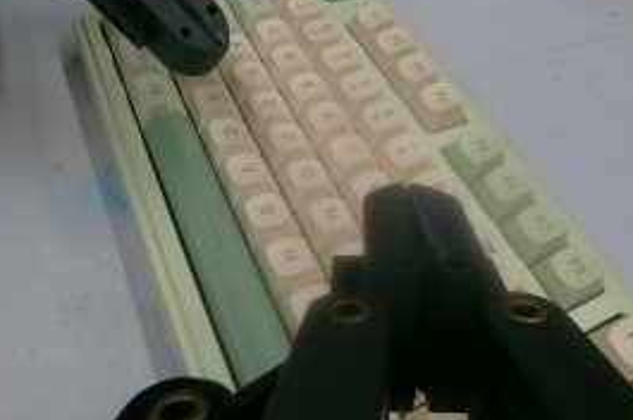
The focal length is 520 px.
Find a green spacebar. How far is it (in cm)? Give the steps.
Location: (237, 299)
Edge pixels: (188, 252), (239, 233)
Size in pixels = √((239 - 188)² + (252 - 233)²) = 54 px
Actual size ≈ 1.7 cm
Distance from the camera = focal length · actual size / size in pixels = 520 · 1.7 / 54 = 16.4 cm
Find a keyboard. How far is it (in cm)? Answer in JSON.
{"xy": [328, 113], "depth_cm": 20.3}
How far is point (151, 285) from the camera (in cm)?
18.0
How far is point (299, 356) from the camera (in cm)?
6.4
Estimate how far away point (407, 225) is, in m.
0.094
